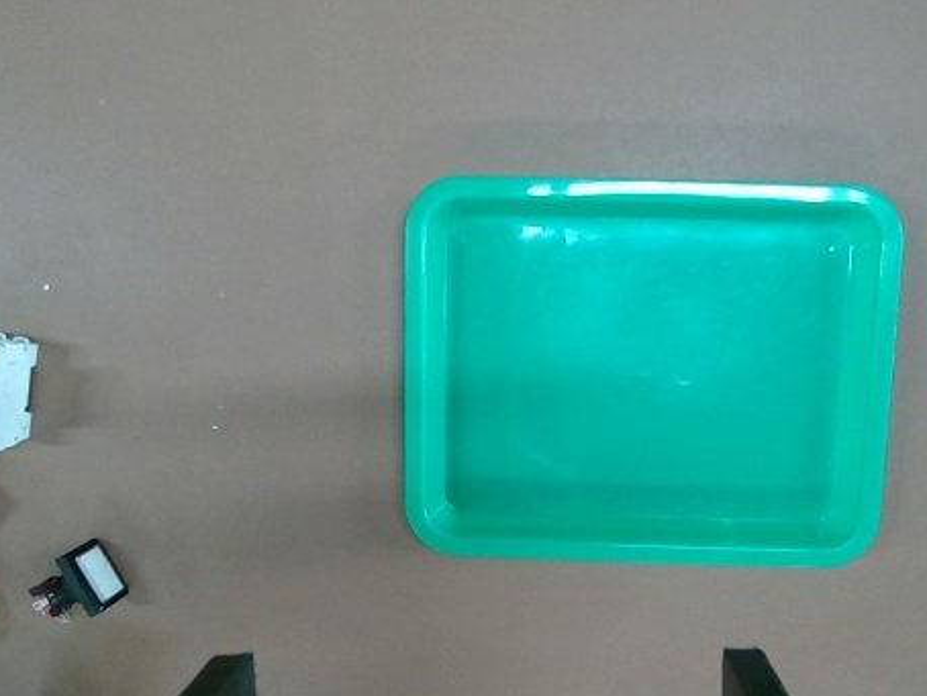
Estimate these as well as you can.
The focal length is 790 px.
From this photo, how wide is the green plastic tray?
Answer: 331 millimetres
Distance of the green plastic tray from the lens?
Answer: 564 millimetres
